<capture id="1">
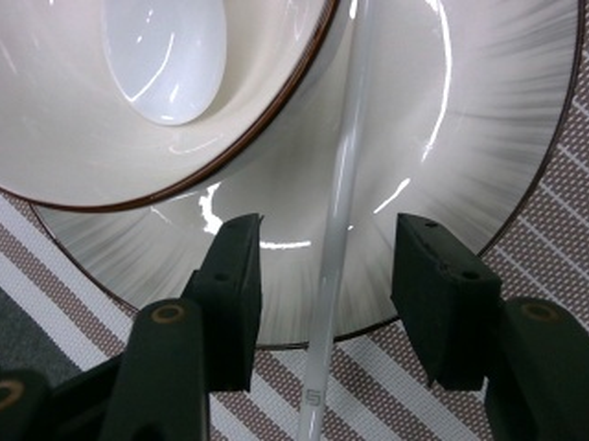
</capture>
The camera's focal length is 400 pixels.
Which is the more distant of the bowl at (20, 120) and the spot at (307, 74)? bowl at (20, 120)
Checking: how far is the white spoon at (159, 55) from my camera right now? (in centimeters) 12.7
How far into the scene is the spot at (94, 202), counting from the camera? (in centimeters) 8.8
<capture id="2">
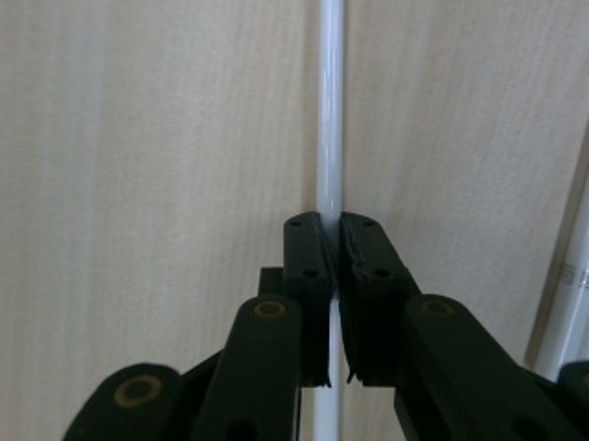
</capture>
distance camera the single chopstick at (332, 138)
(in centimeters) 10.8
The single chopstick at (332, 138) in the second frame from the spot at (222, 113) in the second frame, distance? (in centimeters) 3.1
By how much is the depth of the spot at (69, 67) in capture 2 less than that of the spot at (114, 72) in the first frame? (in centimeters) 2.5
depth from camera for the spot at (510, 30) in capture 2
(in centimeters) 10.2
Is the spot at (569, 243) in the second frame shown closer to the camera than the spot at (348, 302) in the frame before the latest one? yes
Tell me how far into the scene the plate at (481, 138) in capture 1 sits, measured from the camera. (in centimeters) 12.5
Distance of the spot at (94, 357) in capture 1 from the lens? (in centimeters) 18.6
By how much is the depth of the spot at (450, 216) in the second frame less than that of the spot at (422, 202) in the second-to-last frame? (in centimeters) 2.2
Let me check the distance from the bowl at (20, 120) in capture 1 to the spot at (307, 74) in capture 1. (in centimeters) 8.6
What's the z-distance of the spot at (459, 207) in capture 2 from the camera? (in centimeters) 11.1
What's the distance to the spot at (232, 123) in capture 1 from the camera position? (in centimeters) 13.0
